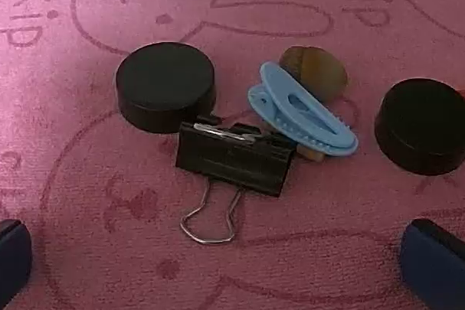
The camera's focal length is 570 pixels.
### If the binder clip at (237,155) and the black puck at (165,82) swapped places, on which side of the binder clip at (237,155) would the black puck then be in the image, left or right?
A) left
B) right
B

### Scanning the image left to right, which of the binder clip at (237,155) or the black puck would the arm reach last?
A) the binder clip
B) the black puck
A

